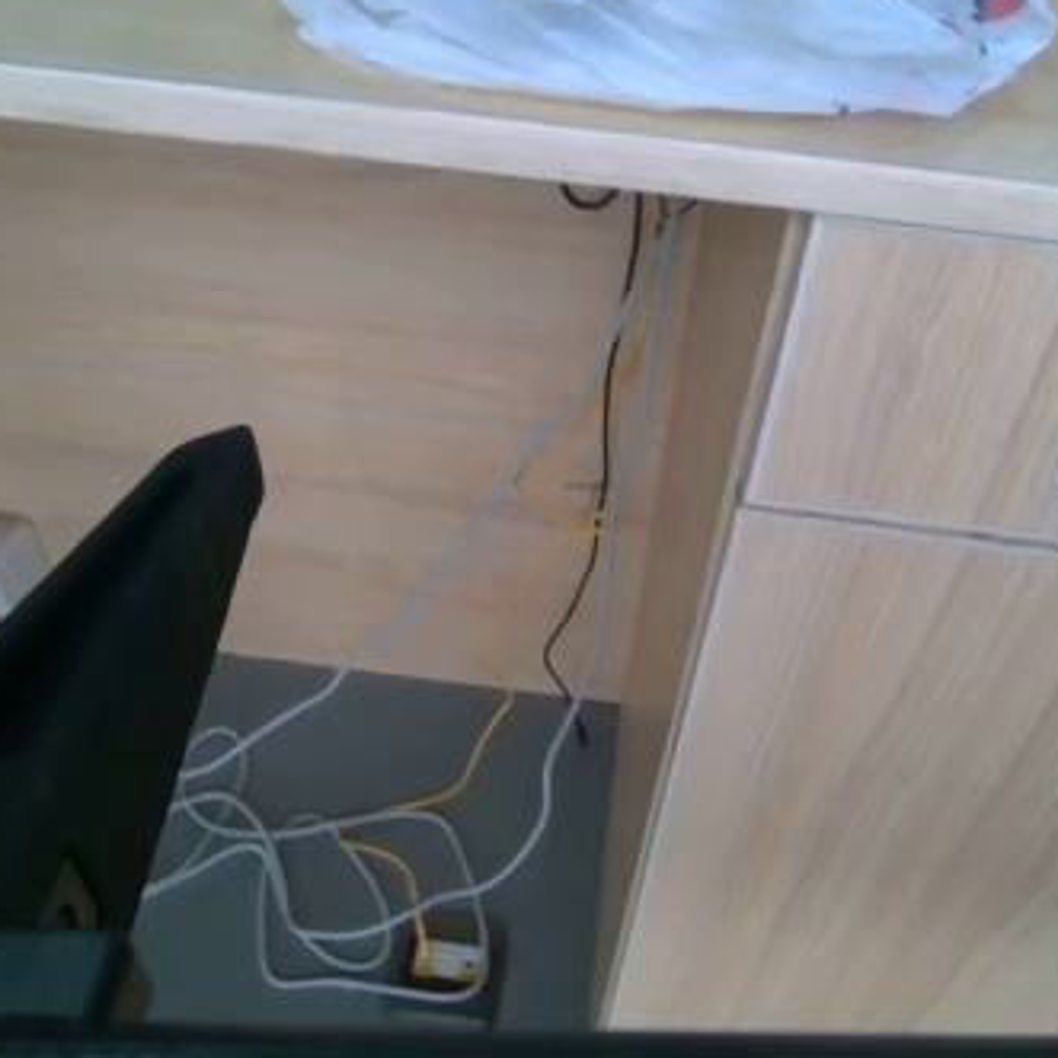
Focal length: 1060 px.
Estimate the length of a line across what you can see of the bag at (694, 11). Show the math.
True size ≈ 25.8 cm
Edges: (292, 11), (1050, 11)
Apparent size = 1050 − 292 = 758 px
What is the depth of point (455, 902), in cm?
110.1
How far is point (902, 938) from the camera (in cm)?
62.2
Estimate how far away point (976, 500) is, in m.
0.387
